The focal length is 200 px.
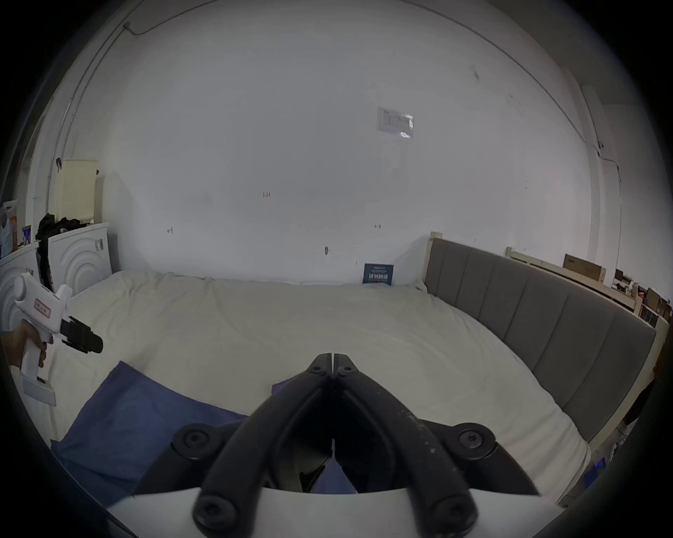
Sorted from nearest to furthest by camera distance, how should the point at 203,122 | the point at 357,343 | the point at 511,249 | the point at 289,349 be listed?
the point at 289,349 → the point at 357,343 → the point at 203,122 → the point at 511,249

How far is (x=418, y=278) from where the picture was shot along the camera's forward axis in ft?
3.851

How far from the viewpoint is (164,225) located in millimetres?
911

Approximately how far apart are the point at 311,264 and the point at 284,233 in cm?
22.9

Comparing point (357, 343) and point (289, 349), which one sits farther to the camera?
point (357, 343)

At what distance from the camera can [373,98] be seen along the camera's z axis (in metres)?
0.868

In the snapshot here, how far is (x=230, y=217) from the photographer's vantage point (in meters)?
0.965

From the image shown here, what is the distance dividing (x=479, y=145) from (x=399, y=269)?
110.5 centimetres

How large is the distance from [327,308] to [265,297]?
0.274 metres

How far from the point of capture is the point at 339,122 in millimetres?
898

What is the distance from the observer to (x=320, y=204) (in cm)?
101.1

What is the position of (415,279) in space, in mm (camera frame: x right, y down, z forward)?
(493, 61, 1185)

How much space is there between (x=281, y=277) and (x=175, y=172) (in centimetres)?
93.8

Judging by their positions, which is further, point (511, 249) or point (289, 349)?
point (511, 249)

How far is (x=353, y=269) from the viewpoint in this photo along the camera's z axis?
1.128 m

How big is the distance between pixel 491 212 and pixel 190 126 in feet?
6.836

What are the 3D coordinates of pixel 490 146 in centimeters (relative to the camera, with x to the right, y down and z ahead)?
(114.0, -91.6, 99.1)

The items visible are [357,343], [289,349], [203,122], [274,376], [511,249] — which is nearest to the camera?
[274,376]

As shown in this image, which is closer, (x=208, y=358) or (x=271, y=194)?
(x=208, y=358)

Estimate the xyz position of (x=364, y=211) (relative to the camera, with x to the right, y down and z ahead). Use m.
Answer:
(0.150, -0.316, 1.049)

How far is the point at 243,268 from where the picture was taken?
3.431ft

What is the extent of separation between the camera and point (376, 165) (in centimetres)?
98.6

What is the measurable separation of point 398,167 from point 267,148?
0.730m
